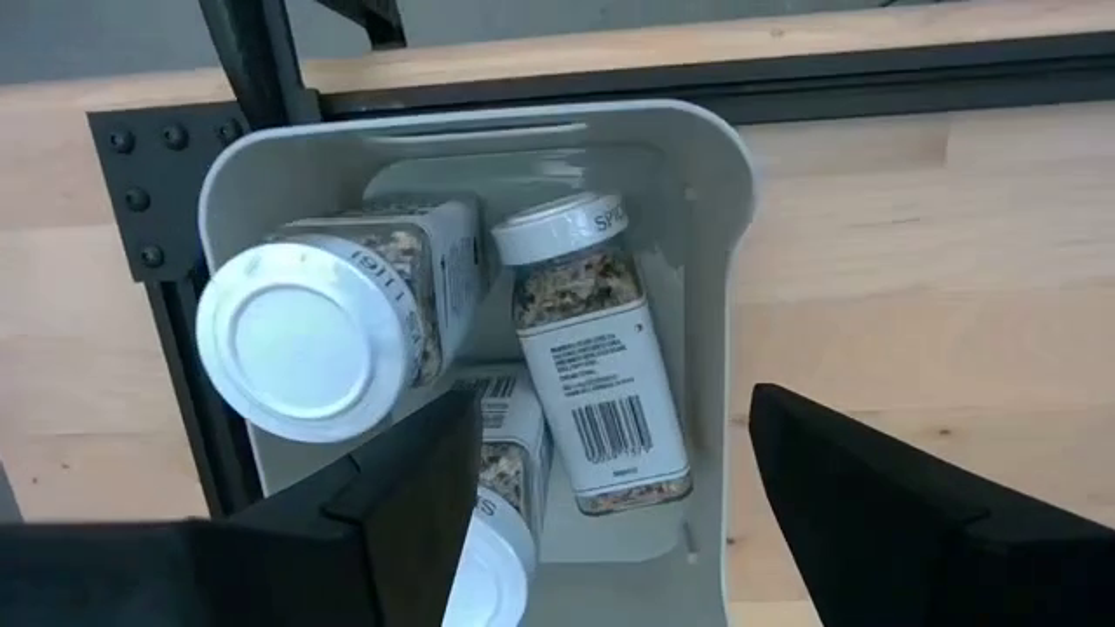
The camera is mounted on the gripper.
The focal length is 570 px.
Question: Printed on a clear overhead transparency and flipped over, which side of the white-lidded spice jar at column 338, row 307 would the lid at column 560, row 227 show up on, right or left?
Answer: left

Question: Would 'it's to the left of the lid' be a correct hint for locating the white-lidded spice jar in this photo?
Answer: yes

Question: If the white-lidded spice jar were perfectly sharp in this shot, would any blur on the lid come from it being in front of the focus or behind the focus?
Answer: behind the focus

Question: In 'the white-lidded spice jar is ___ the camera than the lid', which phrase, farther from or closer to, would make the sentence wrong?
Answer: farther from

